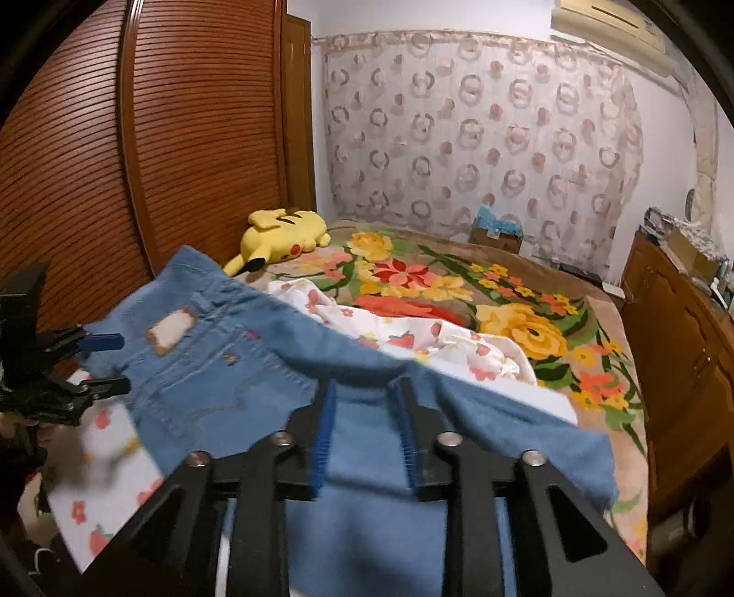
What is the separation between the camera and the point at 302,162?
1766 mm

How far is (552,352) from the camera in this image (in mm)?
634

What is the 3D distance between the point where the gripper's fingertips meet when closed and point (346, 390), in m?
0.12

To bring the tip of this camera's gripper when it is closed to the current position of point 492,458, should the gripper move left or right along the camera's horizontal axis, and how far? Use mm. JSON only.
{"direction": "right", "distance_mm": 37}

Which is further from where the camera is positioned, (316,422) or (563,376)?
(563,376)

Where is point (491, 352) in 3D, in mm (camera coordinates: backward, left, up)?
(-548, -269, -73)

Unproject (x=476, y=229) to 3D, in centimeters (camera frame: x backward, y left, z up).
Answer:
(-161.2, -70.9, 54.8)

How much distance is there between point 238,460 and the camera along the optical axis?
2.71 inches

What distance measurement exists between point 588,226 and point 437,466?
1987mm

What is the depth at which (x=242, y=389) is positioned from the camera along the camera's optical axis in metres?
0.24

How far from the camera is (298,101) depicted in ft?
4.79

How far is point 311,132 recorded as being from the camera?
5.633 feet

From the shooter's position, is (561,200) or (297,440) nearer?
(297,440)

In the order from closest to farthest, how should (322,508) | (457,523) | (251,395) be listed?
1. (457,523)
2. (322,508)
3. (251,395)

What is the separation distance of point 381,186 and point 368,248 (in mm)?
972

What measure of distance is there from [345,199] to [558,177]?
1557mm

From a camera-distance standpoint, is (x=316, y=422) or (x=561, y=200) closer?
(x=316, y=422)

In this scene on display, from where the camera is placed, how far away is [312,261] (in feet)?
3.37

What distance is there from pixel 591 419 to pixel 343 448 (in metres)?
0.60

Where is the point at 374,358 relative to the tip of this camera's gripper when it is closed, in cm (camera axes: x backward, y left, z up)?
(-12.1, -0.9, 0.0)

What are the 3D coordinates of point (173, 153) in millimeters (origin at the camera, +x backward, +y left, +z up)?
(-631, 597, 515)

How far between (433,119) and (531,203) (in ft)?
2.70

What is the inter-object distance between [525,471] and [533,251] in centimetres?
195.0

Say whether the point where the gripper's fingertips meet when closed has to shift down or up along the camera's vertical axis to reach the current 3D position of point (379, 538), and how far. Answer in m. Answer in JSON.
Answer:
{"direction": "down", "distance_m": 0.106}

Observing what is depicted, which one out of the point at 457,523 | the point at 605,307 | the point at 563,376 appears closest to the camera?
the point at 457,523

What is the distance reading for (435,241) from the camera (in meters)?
1.25

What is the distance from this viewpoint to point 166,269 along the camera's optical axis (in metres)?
0.40
